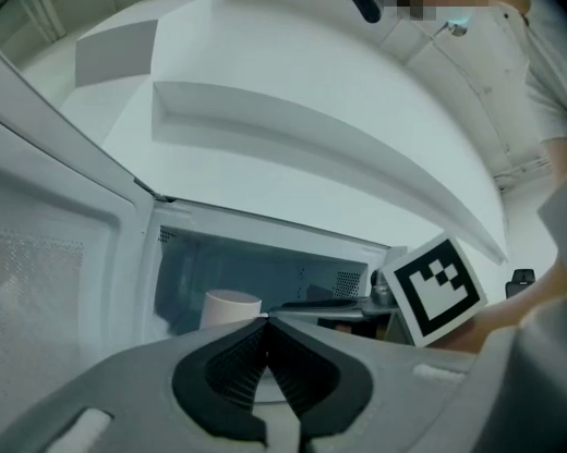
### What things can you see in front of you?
An open microwave, a pale cup, a square marker, grippers and part of a person's arm

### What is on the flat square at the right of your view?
A black-and-white fiducial marker pattern

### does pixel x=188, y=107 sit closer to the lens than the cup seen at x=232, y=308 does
No

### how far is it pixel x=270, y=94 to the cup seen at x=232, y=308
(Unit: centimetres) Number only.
61.6

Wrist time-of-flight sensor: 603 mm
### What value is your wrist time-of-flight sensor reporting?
603 mm

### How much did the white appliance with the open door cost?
I can't tell its price from a photo.

